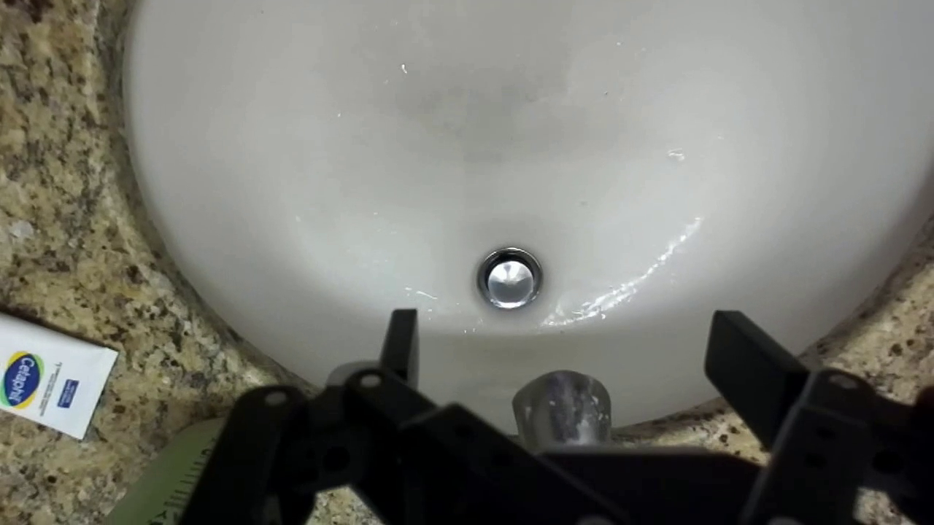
Prompt: 20 millimeters of clearance, enough for the round metal drain?
Response: no

Prompt: Could you work out the distance between the basin at pixel (676, 143) and the round metal drain at pixel (511, 268), in mm?
Response: 107 millimeters

Prompt: I'd like the distance from the camera to the round metal drain. Use mm.
Response: 294 millimeters

